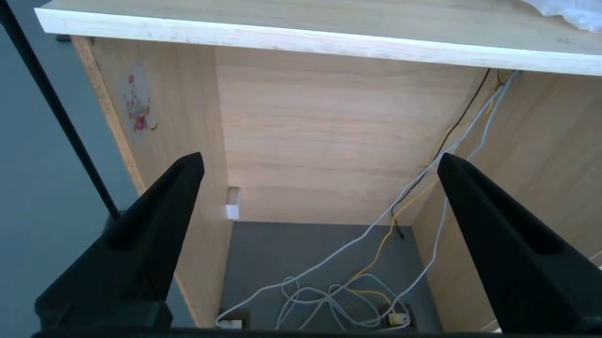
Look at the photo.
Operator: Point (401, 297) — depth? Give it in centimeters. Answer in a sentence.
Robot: From the viewpoint of this photo, point (401, 297) is 109.8 centimeters away.
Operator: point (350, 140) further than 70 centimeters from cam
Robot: yes
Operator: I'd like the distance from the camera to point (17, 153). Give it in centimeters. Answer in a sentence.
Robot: The depth of point (17, 153) is 126.4 centimeters.
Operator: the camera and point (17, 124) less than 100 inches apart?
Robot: yes
